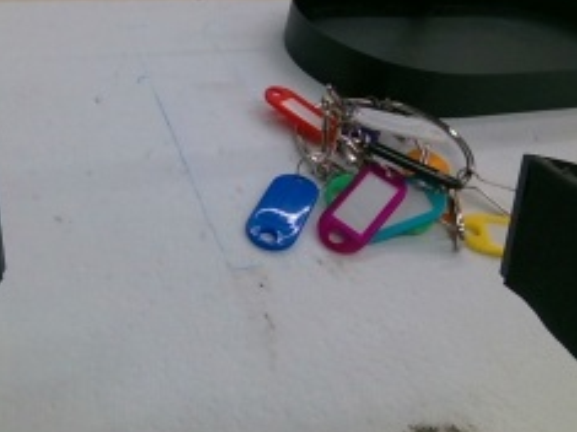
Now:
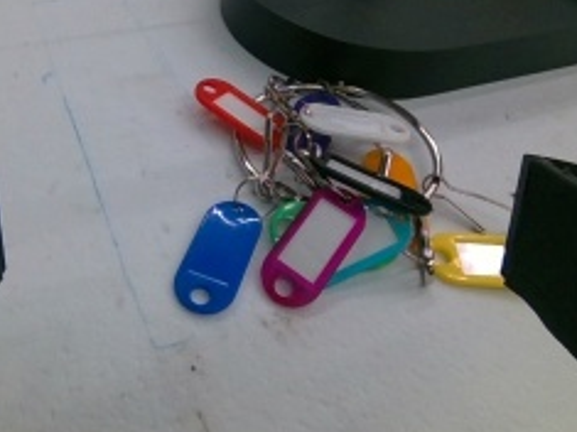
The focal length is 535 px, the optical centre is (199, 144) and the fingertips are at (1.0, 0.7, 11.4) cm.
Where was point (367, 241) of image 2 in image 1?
[407, 207]
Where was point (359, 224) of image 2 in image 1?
[401, 193]
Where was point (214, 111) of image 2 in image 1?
[280, 110]
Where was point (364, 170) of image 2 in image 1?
[406, 157]
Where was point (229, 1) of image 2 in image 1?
[292, 32]
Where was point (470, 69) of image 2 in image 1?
[504, 97]
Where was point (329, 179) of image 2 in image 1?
[377, 158]
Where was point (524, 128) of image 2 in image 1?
[551, 148]
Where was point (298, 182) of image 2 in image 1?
[349, 165]
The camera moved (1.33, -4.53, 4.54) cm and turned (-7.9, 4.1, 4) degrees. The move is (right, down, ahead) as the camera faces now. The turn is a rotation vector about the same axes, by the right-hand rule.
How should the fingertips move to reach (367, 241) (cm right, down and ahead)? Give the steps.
Same point in image 1: (407, 207)
Lens distortion: small
With the camera's turn undone = (407, 207) rotated by (7.9, -4.1, -4) degrees = (364, 119)
Shift in y = 119 - 241 = -122 px
Pixels from centre = 119 - 144 = -25 px
Depth = (focal length * move down - pixels from centre * move ahead) / shift = (535 * (-4.53) - (-25) * 4.54) / (-122) = (-2423.55 - (-113.5)) / (-122) = -2310.05 / (-122) = 18.9 cm
Right of the camera = (x - centre x) * depth / focal length = (367 - 199) * 18.9 / 535 = 5.9 cm
Down from the camera = (y - centre y) * depth / focal length = (241 - 144) * 18.9 / 535 = 3.4 cm
From the fingertips = (right, down, depth) - fingertips = (5.9, 3.4, 18.9) - (1.0, 0.7, 11.4) = (4.9, 2.7, 7.5) cm
Between the fingers? no
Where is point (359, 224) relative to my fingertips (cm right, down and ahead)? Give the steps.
Same point in image 1: (401, 193)
Lens distortion: small
With the camera's turn undone = (401, 193) rotated by (7.9, -4.1, -4) degrees = (358, 106)
Shift in y = 106 - 224 = -118 px
Pixels from centre = 106 - 144 = -38 px
Depth = (focal length * move down - pixels from centre * move ahead) / shift = (535 * (-4.53) - (-38) * 4.54) / (-118) = (-2423.55 - (-172.52)) / (-118) = -2251.03 / (-118) = 19.1 cm
Right of the camera = (x - centre x) * depth / focal length = (359 - 199) * 19.1 / 535 = 5.7 cm
Down from the camera = (y - centre y) * depth / focal length = (224 - 144) * 19.1 / 535 = 2.9 cm
From the fingertips = (right, down, depth) - fingertips = (5.7, 2.9, 19.1) - (1.0, 0.7, 11.4) = (4.7, 2.2, 7.7) cm
Between the fingers? no
